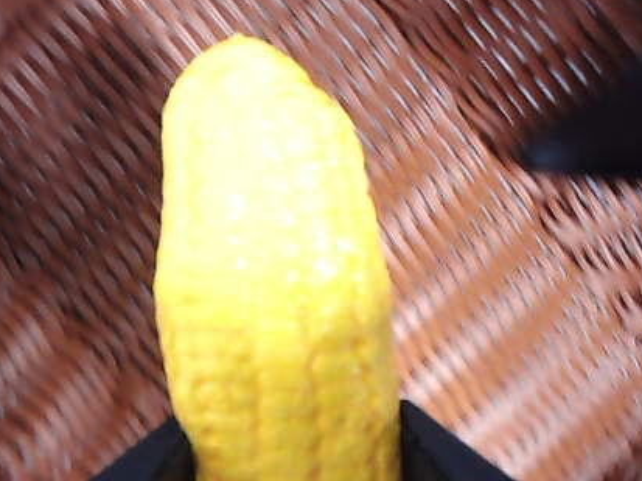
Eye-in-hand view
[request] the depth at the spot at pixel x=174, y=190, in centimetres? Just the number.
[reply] 11.3
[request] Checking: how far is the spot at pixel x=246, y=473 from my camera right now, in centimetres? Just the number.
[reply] 10.3
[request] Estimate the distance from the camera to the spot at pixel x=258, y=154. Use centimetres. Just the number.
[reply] 11.1
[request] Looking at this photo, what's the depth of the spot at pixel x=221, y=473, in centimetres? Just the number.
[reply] 10.5
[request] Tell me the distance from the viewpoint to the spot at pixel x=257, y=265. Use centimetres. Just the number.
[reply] 10.3
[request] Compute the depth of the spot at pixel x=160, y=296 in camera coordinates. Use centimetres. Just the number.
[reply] 10.7
